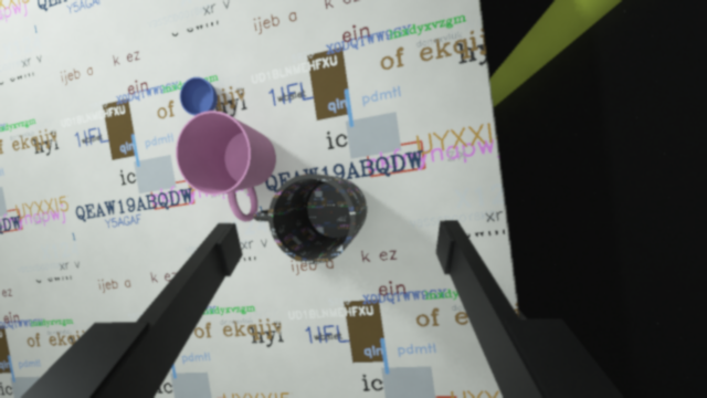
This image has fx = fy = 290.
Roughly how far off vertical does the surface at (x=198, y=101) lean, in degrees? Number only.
88
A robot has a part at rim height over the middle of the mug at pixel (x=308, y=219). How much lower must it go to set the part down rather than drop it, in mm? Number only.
104
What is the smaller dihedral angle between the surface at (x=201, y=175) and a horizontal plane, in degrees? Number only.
85
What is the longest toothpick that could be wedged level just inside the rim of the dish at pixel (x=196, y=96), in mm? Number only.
50
